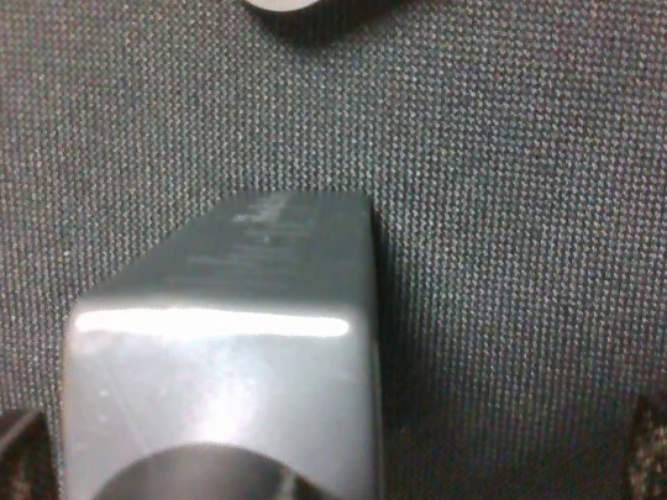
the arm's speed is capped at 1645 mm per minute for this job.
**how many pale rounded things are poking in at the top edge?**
there's just one.

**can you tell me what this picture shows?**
a close-up of a shiny grey, boxy object with a rounded dark opening or curve at its near end, with part of a pale rounded thing at the top edge and dark gripper tips at the lower corners.

**What's the z-distance of the point at x=353, y=322 from the camera?**
8.0cm.

**Say which is more distant from the camera: the point at x=373, y=193 or the point at x=303, y=270.**
The point at x=373, y=193.

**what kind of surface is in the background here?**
it's a dark grey woven fabric with a fine texture.

**Order the point @ x=248, y=335 and the point at x=120, y=37 by distance to the camera: which is closest?**
The point @ x=248, y=335.

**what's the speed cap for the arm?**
1645 mm per minute

**I'd like the distance from the camera to the point at x=377, y=124.**
17.3cm.

